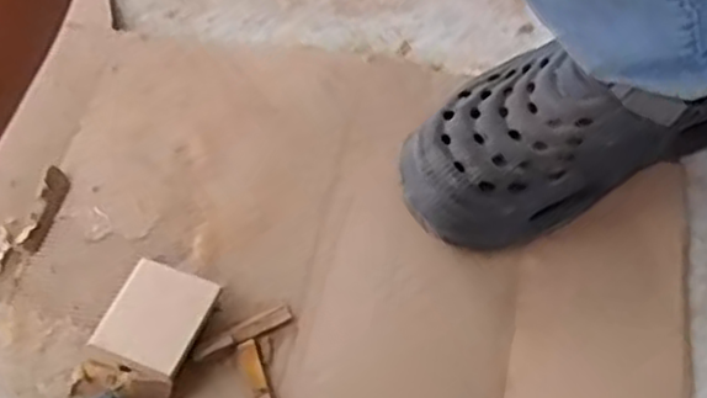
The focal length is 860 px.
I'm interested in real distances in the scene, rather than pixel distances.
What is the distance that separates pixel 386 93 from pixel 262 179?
0.414ft

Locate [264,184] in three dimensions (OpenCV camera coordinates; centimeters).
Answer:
(-6.6, -1.1, 64.1)

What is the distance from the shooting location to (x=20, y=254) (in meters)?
0.622

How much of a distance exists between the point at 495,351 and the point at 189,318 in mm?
201

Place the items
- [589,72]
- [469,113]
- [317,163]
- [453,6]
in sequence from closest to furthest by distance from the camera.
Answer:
[589,72], [469,113], [317,163], [453,6]

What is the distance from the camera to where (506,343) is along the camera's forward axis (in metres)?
0.558

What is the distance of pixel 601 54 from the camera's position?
513mm

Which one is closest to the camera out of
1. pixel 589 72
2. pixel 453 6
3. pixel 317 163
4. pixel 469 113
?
pixel 589 72

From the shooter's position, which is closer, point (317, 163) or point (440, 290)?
point (440, 290)

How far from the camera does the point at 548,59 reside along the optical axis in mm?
592

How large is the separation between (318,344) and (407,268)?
0.080 m

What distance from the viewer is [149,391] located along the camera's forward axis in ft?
1.810

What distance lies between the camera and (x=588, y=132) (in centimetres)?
56.0

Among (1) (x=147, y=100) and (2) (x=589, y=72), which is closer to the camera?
(2) (x=589, y=72)

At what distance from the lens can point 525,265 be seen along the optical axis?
58.6 centimetres

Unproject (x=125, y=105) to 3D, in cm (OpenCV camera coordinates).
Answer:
(-18.2, -7.4, 69.0)

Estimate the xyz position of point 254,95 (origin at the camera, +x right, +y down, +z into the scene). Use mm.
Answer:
(-79, -83, 692)

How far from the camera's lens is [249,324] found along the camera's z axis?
0.576 m

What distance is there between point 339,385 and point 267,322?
6.6cm

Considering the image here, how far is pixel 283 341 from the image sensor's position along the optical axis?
1.869ft

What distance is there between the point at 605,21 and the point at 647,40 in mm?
30

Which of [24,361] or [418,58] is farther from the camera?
[418,58]

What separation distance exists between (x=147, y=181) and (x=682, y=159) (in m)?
0.395
